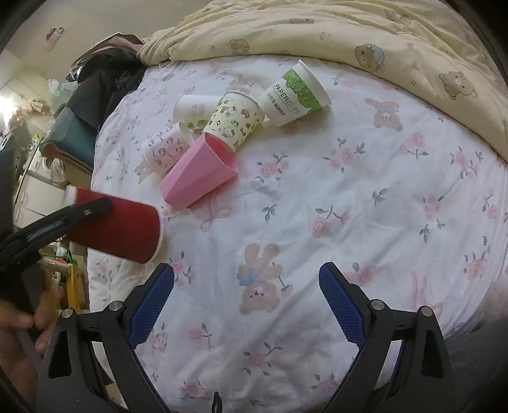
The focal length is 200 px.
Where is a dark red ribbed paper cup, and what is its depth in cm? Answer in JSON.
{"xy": [129, 233], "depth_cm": 18.9}
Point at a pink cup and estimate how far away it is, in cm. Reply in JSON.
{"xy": [207, 165], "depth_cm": 21.5}
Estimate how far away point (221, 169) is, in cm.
21.9
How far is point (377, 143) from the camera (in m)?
0.184
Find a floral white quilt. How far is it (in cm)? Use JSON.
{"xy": [376, 184], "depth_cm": 17.6}
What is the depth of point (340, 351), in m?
0.134
